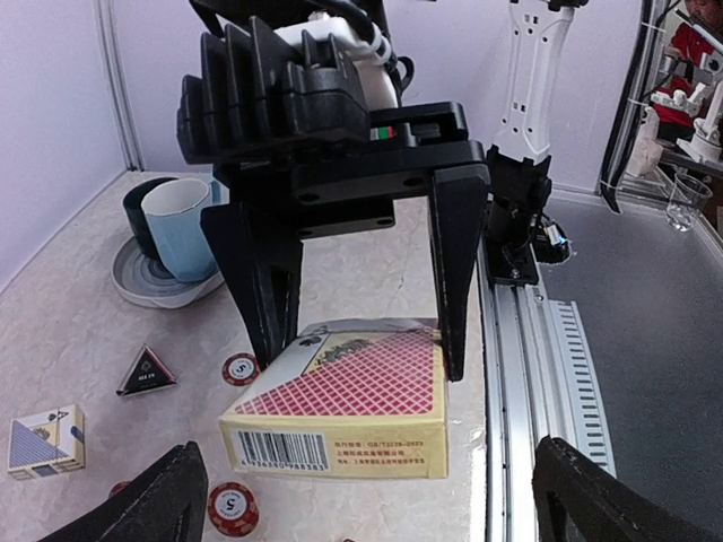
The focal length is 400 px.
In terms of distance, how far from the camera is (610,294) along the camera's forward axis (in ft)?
1.570

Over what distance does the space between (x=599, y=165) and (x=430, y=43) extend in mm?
397

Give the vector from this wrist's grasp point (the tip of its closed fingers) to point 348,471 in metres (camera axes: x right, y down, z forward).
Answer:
(-0.005, 0.004, 0.005)

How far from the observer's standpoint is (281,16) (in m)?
0.147

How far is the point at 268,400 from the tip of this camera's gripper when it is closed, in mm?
37

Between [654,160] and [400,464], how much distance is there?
108.3 cm

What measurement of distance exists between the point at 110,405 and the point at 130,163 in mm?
666

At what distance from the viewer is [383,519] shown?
0.278 m

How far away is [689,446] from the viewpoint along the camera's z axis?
29.7cm

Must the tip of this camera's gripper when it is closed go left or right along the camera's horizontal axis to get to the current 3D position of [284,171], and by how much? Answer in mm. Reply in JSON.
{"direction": "left", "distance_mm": 30}

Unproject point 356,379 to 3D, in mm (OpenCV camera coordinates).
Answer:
(-2, 33, 119)

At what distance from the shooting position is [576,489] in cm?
7.0

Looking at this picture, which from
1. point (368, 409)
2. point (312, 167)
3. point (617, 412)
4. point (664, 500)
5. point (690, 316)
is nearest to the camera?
point (368, 409)

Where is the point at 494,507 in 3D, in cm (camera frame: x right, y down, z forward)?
(11.0, 19.7, 28.1)

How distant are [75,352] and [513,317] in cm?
52.8

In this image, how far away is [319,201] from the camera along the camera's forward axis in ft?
0.485

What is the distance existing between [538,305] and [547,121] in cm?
22.5

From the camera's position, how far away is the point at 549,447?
0.086 metres

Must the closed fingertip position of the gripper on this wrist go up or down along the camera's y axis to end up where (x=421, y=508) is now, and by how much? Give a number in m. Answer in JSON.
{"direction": "down", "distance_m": 0.143}

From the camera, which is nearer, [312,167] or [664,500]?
[312,167]

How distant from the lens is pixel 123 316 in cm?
43.5

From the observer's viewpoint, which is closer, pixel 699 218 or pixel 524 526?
pixel 524 526

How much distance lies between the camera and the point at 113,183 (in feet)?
2.380

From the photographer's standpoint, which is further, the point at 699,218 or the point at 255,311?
the point at 699,218

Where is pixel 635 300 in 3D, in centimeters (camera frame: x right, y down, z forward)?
(38.2, 4.1, 46.9)

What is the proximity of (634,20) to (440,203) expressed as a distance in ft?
2.273

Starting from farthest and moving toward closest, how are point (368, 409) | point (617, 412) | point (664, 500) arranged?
point (617, 412), point (664, 500), point (368, 409)
